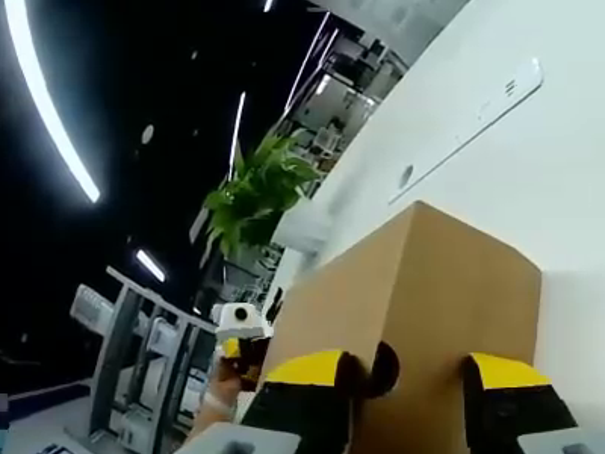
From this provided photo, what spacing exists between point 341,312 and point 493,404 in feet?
0.323

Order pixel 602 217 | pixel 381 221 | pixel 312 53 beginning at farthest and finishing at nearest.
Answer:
pixel 312 53 > pixel 381 221 > pixel 602 217

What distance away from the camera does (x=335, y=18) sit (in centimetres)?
477.1

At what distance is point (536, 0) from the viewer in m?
0.257

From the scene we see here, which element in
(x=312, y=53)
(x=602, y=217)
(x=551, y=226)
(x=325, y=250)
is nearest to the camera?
(x=602, y=217)

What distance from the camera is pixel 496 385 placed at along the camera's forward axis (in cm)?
7.5

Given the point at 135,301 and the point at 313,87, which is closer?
the point at 135,301

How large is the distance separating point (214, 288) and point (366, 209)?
209.27 inches

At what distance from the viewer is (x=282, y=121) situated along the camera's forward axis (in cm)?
575.2

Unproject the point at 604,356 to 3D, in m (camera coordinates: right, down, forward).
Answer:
(0.127, 0.063, 0.084)

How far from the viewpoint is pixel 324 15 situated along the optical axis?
4.770 m

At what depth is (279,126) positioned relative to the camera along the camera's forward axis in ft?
18.778

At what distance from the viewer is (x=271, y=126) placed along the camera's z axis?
5.738m

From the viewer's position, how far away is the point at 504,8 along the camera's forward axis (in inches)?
13.74

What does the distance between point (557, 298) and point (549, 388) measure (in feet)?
0.295

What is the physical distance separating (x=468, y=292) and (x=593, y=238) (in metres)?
0.084

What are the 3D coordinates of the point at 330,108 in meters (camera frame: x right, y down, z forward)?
(0.443, -2.176, 5.572)

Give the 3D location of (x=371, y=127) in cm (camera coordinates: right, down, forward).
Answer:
(21.0, -31.6, 95.9)

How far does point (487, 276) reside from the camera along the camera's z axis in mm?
125

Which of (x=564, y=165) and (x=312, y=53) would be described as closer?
(x=564, y=165)

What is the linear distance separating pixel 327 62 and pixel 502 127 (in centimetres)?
587.0

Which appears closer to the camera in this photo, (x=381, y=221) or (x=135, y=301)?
(x=381, y=221)

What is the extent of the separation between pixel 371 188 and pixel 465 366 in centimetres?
53.3
